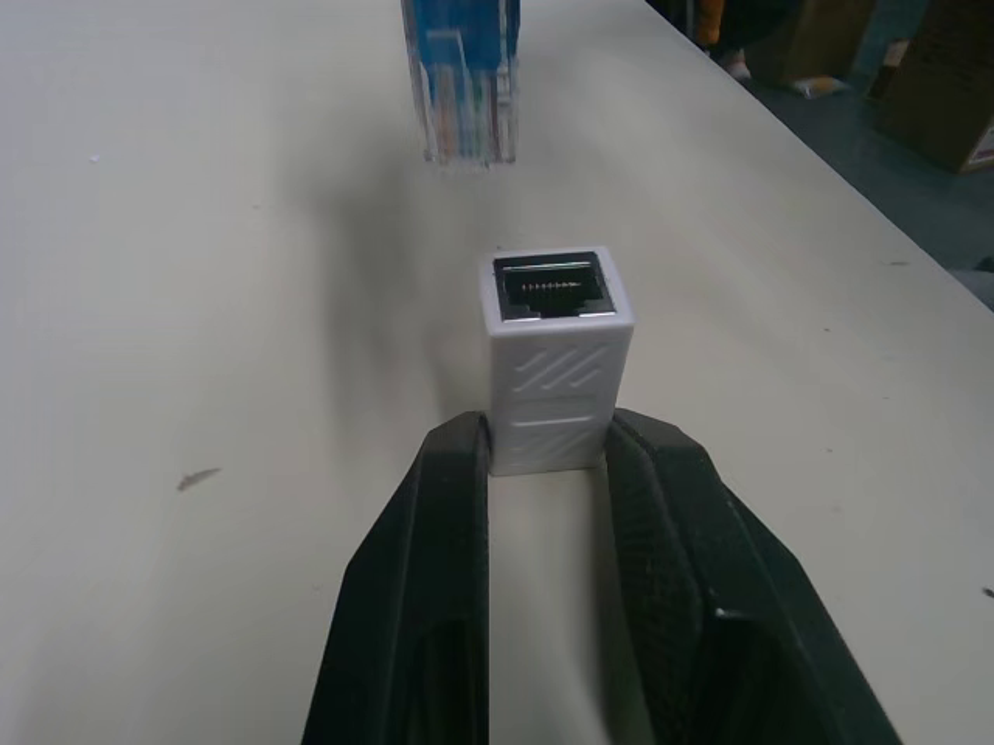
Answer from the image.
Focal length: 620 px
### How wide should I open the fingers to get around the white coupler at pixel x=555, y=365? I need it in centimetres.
1.9 centimetres

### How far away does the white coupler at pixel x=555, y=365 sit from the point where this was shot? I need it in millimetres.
87 millimetres

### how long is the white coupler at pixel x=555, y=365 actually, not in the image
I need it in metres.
0.036 metres

